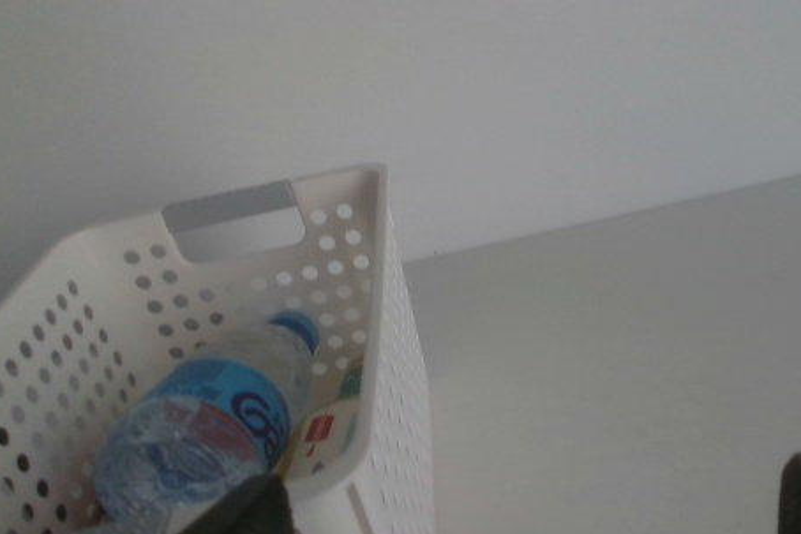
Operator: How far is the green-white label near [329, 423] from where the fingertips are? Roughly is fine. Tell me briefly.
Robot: The distance separating the green-white label near [329, 423] from the fingertips is 343 mm.
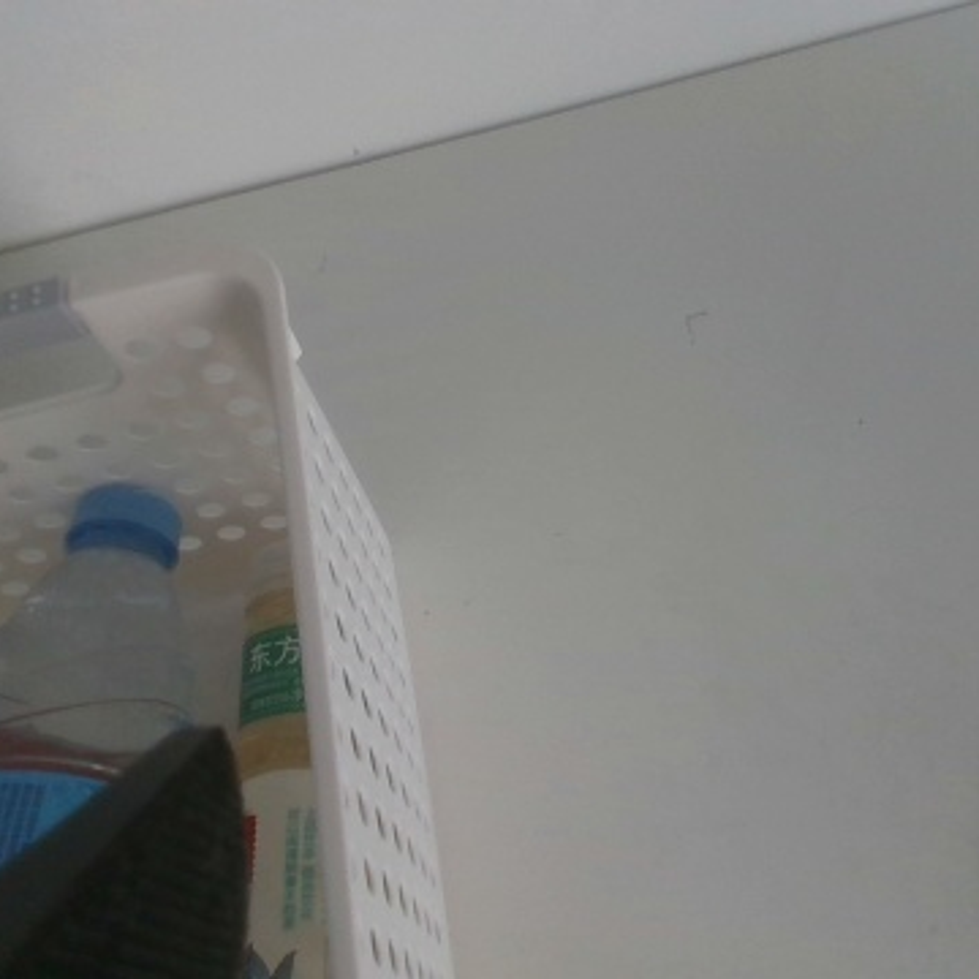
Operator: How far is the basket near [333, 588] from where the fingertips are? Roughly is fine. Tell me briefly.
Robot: The distance separating the basket near [333, 588] from the fingertips is 177 mm.
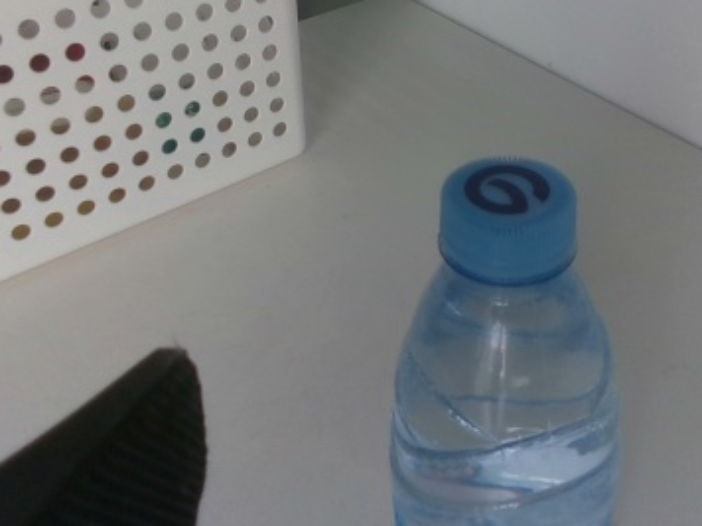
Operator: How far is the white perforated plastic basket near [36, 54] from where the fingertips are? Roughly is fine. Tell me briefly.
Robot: The distance separating the white perforated plastic basket near [36, 54] from the fingertips is 328 mm.
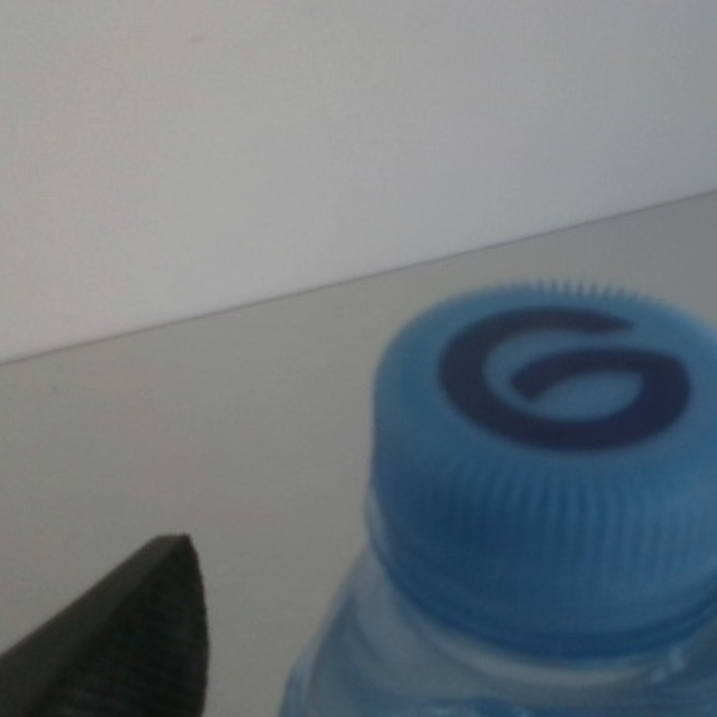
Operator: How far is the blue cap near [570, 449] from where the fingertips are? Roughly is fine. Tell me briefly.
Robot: The distance separating the blue cap near [570, 449] from the fingertips is 201 mm.
